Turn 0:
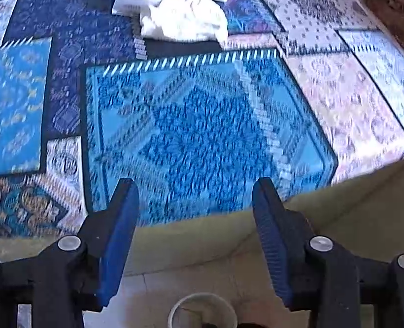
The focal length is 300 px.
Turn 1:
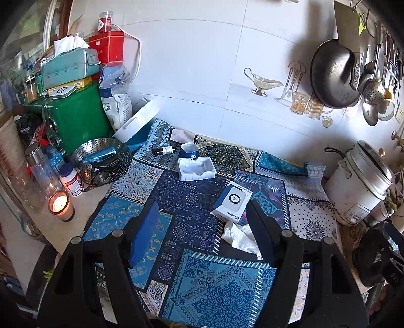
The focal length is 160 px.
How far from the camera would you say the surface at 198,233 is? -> 13.6 inches
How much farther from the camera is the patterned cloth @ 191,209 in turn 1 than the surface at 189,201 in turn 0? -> 4.4 inches
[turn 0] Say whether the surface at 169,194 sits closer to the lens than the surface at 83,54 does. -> Yes
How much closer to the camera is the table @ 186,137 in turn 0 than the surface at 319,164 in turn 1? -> 5.0 inches
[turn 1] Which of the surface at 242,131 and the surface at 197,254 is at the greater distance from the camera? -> The surface at 242,131
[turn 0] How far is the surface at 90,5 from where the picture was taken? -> 15.6 inches
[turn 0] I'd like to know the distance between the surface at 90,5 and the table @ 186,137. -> 10.9 inches
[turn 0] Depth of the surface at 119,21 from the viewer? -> 15.1 inches
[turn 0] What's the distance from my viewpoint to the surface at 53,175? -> 10.6 inches
